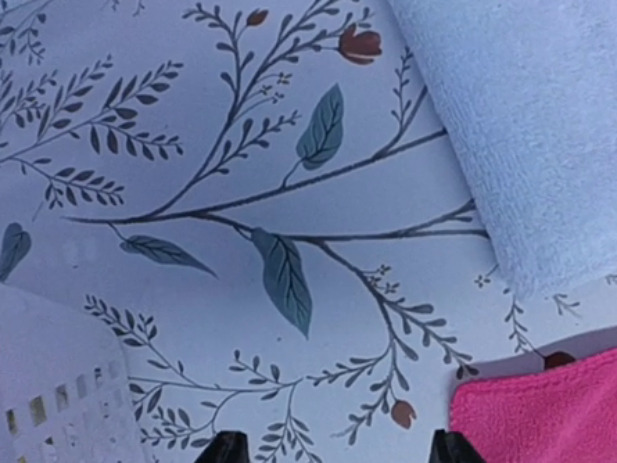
Q1. How far into the scene is pixel x=183, y=333, counting from the camera? A rough figure will do. Use a full sentence.
A1. From the lens, pixel x=183, y=333 is about 17 centimetres away.

Q2. how far away is pixel x=603, y=56 from the camera in this shot
A rough figure will do. Use a full sentence.
A2. In camera coordinates, pixel x=603, y=56 has a depth of 12 centimetres.

Q3. Which is further into the scene, pixel x=494, y=417 or pixel x=14, y=100? Use a full sentence.
A3. In terms of distance to the camera, between pixel x=494, y=417 and pixel x=14, y=100 the larger belongs to pixel x=14, y=100.

Q4. Compute the depth of pixel x=78, y=268 in camera coordinates. A rough figure will do. Use a full sentence.
A4. Pixel x=78, y=268 sits 18 centimetres from the camera.

